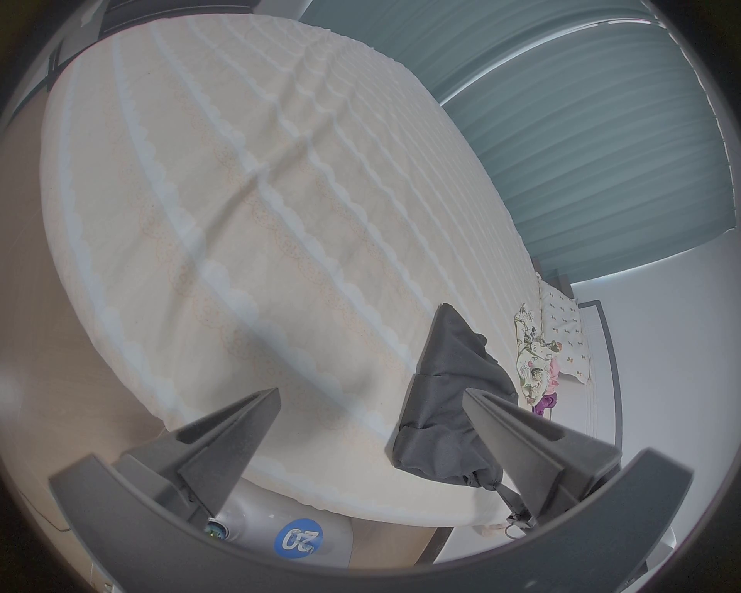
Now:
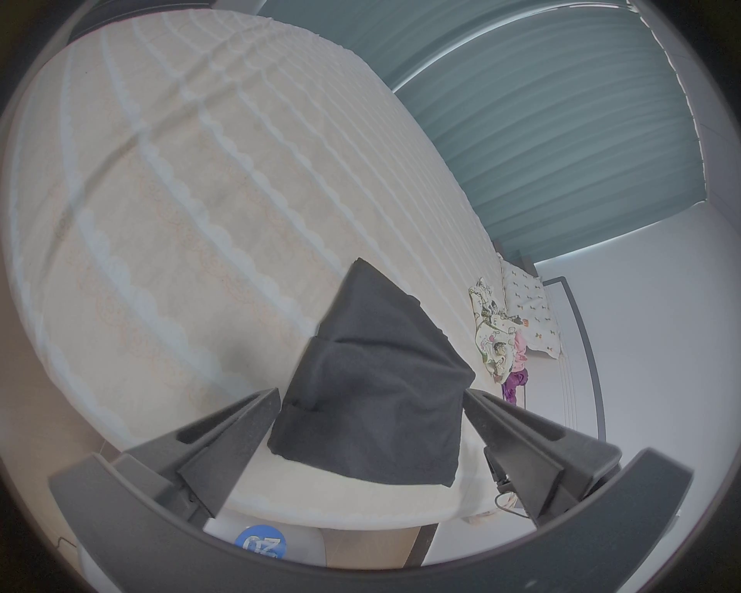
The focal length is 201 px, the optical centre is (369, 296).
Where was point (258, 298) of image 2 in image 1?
[385, 347]
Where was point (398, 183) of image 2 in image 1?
[463, 218]
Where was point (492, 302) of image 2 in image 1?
[533, 328]
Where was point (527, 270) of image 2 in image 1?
[564, 291]
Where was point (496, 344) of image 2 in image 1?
[533, 369]
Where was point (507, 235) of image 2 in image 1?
[546, 254]
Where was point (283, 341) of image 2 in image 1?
[400, 380]
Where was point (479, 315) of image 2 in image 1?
[521, 341]
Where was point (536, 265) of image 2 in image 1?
[573, 286]
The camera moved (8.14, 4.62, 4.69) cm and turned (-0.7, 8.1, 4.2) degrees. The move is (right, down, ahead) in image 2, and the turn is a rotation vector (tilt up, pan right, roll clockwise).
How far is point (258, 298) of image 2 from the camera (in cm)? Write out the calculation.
Match in image 1: (385, 347)
Lens distortion: too large to triangulate
Depth ≈ 14.9 cm
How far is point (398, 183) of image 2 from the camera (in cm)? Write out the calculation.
Match in image 1: (463, 218)
Lens distortion: too large to triangulate
Depth ≈ 40.3 cm
